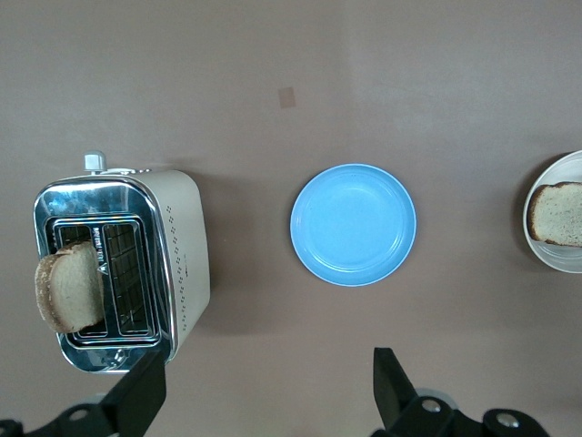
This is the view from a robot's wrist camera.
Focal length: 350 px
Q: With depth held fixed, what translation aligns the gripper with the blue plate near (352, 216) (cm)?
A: 10.4 to the right, then 3.6 up
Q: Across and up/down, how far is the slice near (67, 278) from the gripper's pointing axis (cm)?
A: 24.4 to the left, then 2.0 down
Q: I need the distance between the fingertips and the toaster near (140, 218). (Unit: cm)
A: 29.6
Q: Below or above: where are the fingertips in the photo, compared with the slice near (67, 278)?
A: below
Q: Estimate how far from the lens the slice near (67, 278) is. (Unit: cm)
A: 39.3
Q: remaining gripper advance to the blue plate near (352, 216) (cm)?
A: 41.2
